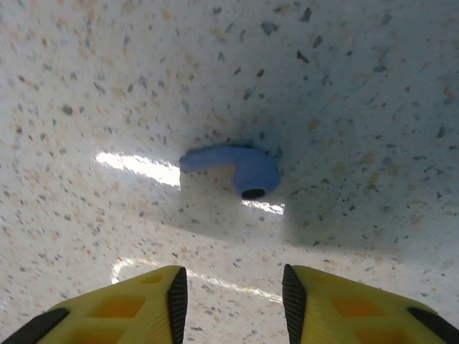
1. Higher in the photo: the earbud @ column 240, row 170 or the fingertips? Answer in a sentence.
In the photo, the earbud @ column 240, row 170 appears higher than the fingertips.
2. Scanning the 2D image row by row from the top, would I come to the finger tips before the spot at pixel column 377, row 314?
Yes.
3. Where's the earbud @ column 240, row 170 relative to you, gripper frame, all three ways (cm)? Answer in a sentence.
Shift 0.2 cm right, 3.3 cm up and 1.4 cm forward.
